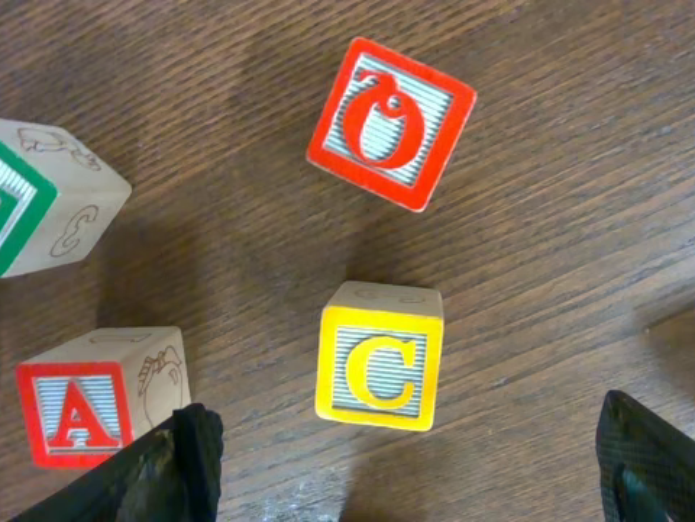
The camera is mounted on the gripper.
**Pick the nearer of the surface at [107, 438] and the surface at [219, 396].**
the surface at [107, 438]

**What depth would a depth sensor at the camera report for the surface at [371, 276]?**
~5.6 inches

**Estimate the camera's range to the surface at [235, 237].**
~5.8 inches

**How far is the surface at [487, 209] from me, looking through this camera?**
~5.2 inches

